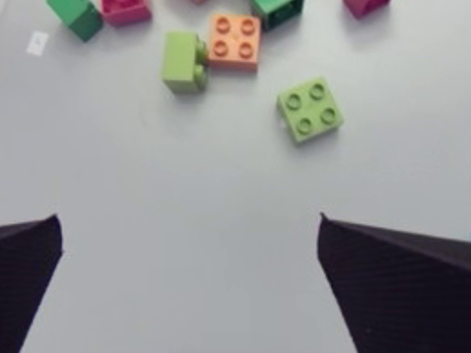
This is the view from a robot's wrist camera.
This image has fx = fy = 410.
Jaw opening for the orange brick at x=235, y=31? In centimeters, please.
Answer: 3.1 cm.
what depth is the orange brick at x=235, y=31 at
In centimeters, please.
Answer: 25.7 cm.
